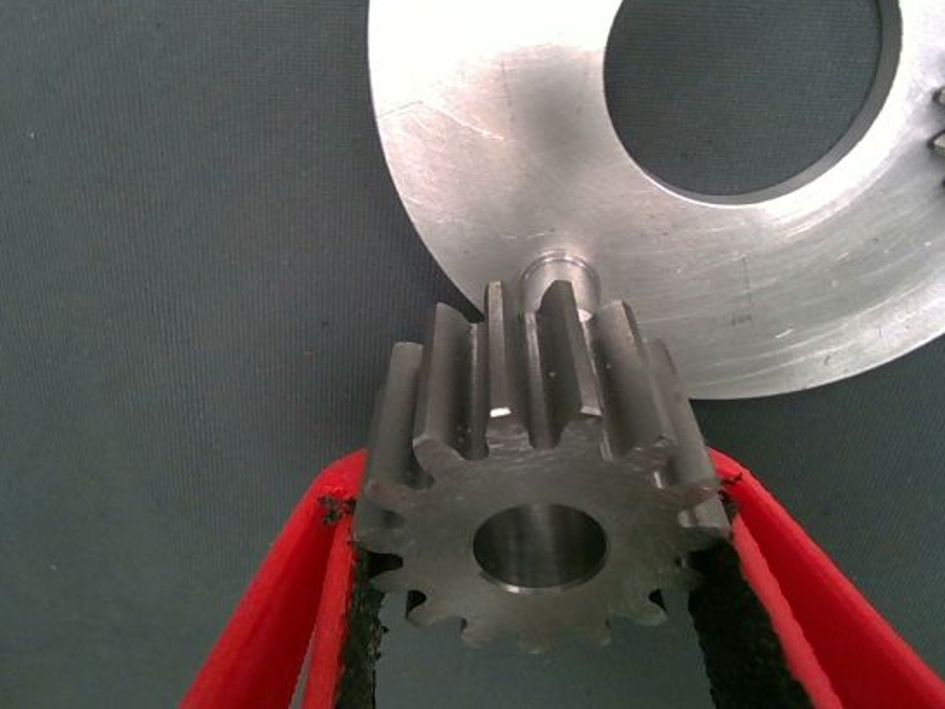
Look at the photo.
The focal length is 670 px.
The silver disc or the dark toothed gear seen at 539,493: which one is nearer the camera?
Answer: Pretty sure it's the dark toothed gear.
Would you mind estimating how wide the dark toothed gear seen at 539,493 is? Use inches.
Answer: That'd be about 1.6 inches.
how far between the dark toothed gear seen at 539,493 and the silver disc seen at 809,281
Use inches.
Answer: approx 3.4 inches
